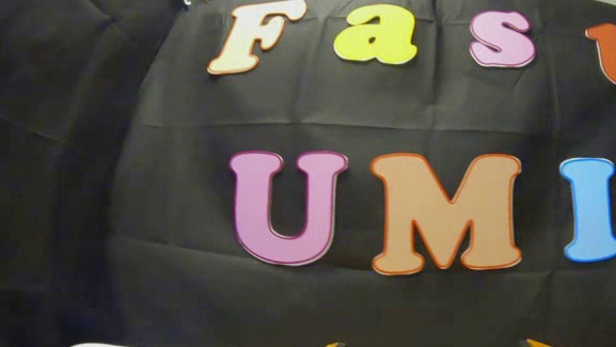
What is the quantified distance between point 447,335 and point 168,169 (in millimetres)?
870

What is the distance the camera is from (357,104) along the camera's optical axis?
0.815m

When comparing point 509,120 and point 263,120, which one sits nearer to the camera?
point 509,120

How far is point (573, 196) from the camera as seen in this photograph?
0.587m

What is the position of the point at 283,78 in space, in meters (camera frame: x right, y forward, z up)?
(-0.081, 0.896, 0.287)

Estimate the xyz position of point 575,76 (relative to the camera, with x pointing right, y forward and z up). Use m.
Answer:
(0.657, 0.631, 0.305)

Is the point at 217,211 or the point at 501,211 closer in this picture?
the point at 501,211

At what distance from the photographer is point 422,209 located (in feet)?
2.307

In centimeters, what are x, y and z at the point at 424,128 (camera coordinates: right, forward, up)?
(26.6, 74.6, 12.1)

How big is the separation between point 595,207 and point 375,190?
0.526 metres

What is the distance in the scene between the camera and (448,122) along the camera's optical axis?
28.72 inches

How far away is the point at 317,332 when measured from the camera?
28.60 inches

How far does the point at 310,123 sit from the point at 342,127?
0.084 m

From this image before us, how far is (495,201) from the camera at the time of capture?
0.650 metres

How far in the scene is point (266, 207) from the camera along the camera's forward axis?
82.5 cm

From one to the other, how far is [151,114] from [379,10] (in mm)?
774

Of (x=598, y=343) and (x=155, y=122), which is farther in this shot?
(x=155, y=122)

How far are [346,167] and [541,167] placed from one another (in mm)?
461

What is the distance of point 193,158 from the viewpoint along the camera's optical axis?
91.2cm

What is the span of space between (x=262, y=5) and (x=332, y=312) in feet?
3.440

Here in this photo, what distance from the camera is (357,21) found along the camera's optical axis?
0.893 m
